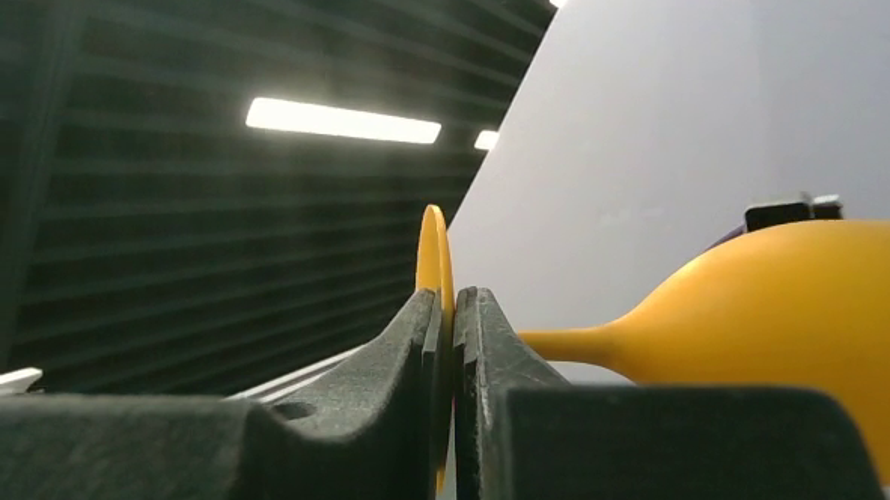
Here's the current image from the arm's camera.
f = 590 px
Input: Which side would I find the point seen at x=819, y=345 on relative to my fingers, left or right?
Output: right
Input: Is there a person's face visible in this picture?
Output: No, there is no face in view.
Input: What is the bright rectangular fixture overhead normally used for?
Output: Lighting the room
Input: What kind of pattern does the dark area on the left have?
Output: Parallel stripes or slats
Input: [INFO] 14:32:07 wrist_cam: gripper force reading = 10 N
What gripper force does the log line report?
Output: 10 N
